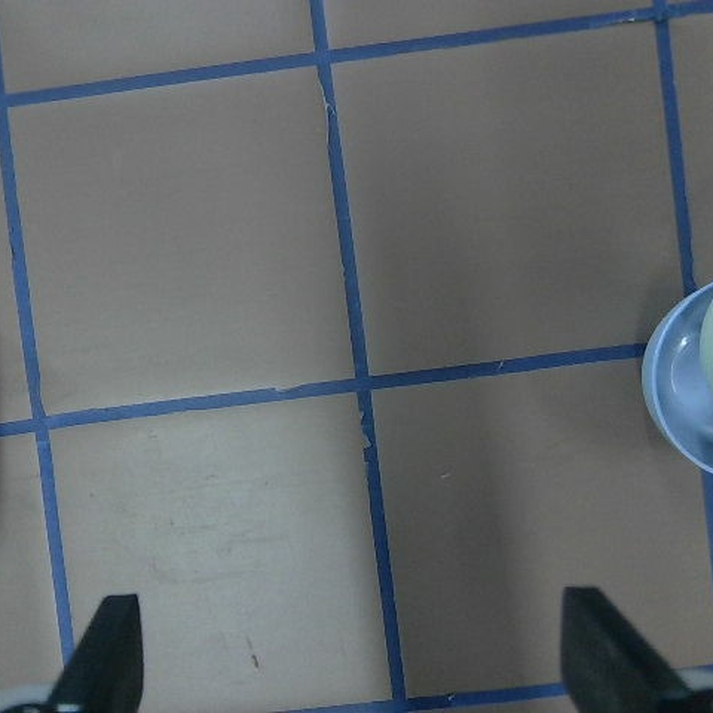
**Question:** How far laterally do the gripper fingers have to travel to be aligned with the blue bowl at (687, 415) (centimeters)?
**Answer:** right by 24.4 cm

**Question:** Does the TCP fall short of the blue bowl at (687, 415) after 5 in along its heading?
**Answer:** yes

